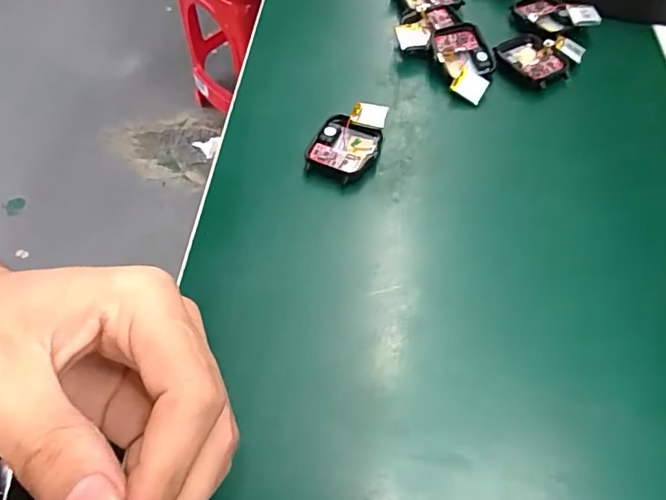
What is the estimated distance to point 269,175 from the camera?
0.288 meters

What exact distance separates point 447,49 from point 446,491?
264 millimetres

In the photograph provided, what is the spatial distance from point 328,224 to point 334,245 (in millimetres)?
15

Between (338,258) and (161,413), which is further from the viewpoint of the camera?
(338,258)

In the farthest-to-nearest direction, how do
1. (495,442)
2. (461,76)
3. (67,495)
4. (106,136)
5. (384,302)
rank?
(106,136) > (461,76) > (384,302) > (495,442) > (67,495)

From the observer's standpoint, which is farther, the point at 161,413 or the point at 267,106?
the point at 267,106

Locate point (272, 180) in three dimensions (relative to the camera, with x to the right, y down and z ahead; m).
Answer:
(-0.036, -0.041, 0.287)

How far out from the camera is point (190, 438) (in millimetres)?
132

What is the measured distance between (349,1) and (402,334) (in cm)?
28.7

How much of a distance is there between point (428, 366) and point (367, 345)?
0.098 feet

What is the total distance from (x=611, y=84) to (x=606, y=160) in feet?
0.235

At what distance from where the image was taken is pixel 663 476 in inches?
7.76

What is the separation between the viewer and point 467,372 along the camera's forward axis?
224 millimetres

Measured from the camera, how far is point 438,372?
0.223 m

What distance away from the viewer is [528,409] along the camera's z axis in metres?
0.215

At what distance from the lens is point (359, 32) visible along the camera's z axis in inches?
14.04

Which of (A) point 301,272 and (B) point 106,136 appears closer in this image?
(A) point 301,272

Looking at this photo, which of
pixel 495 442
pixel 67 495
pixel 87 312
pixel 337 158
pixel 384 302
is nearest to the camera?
pixel 67 495

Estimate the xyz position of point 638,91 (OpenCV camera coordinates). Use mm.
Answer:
(208, -108, 319)

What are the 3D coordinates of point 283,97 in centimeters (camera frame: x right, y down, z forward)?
(-3.4, -10.4, 32.7)

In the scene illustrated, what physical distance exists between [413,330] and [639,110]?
0.223 metres

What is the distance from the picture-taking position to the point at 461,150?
0.950ft

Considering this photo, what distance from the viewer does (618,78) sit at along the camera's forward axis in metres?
0.324
